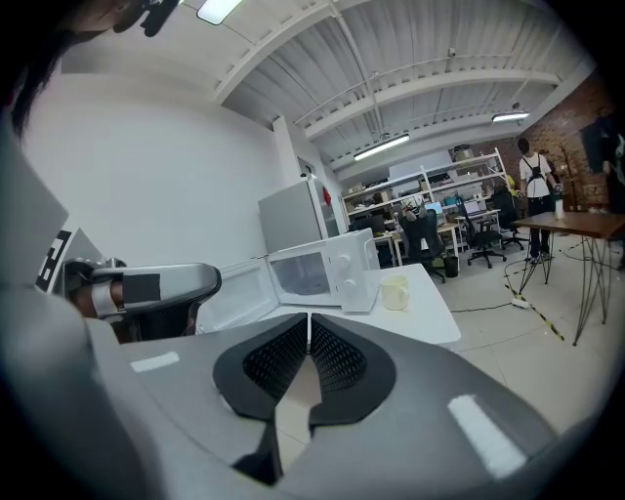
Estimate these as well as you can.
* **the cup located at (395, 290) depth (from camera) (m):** 0.36
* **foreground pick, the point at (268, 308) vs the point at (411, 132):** point at (268, 308)
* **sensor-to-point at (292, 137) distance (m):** 1.67
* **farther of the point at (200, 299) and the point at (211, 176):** point at (211, 176)
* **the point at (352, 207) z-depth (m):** 3.26
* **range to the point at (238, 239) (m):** 1.04
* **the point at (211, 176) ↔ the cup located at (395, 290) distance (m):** 1.31
